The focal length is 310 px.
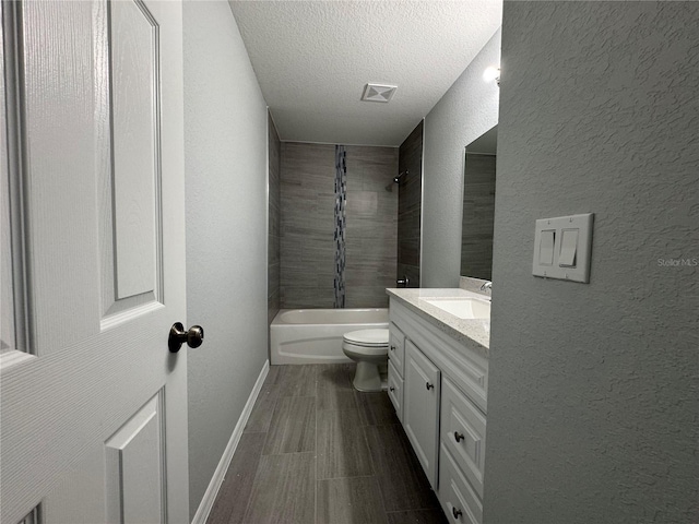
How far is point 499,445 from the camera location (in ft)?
2.26

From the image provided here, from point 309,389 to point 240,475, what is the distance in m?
0.97

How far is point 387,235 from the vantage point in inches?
148

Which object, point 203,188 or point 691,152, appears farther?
point 203,188

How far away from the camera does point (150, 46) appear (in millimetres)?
592

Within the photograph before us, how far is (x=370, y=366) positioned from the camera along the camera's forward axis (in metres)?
2.46

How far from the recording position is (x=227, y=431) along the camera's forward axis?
5.21ft

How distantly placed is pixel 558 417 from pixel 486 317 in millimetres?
1119

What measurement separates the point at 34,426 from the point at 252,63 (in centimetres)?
230

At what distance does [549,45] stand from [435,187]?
2.10m

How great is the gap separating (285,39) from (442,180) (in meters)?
1.44

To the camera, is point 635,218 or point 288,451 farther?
point 288,451

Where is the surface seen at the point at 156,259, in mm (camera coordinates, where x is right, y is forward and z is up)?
(-390, 622, 6)

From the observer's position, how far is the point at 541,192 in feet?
1.84

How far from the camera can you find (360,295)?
3.76 meters

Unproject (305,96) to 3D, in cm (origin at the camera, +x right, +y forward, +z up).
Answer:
(-36, 248, 134)

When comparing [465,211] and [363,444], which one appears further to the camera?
[465,211]

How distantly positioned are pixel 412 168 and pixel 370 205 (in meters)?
0.73

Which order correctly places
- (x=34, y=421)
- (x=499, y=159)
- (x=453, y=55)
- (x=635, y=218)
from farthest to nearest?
1. (x=453, y=55)
2. (x=499, y=159)
3. (x=635, y=218)
4. (x=34, y=421)

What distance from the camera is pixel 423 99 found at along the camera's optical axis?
97.3 inches

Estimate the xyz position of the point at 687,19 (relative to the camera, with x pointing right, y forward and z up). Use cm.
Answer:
(37, 34, 27)

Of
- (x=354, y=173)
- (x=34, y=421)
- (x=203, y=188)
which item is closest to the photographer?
(x=34, y=421)

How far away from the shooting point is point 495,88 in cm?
172
